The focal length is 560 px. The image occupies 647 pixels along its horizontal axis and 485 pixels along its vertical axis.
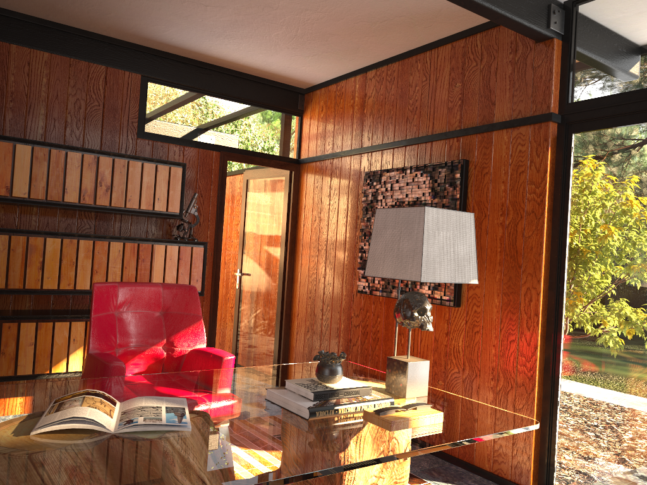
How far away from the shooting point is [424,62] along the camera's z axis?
12.1 feet

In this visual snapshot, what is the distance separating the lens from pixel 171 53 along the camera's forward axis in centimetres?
413

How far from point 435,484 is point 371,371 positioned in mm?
826

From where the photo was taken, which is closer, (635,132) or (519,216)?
(635,132)

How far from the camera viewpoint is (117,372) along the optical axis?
2.37 m

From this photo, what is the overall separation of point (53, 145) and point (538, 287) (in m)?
2.93

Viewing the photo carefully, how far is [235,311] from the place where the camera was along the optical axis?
5263 mm

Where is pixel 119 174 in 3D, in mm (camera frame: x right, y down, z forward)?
(-1328, -441, 3640)

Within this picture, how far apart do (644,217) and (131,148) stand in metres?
3.23

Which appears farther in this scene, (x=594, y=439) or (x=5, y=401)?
(x=594, y=439)

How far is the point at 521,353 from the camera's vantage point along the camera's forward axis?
2.95 meters

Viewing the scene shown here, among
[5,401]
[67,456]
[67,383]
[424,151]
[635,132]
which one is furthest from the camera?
[424,151]

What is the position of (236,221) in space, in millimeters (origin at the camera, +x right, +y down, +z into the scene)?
(-890, -210, 5740)

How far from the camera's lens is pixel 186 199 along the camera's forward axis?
424cm

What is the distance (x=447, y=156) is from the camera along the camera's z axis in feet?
11.4

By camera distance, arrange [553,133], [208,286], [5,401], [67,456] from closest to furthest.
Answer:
[67,456]
[5,401]
[553,133]
[208,286]

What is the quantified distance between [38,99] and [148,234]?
1137mm

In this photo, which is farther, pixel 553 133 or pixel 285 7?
pixel 285 7

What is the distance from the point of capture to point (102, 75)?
3873 millimetres

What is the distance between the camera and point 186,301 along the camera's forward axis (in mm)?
3040

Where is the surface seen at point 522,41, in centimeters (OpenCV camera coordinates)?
(109, -110, 307)

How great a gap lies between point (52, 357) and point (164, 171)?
1.37m

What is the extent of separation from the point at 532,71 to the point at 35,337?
3261 mm
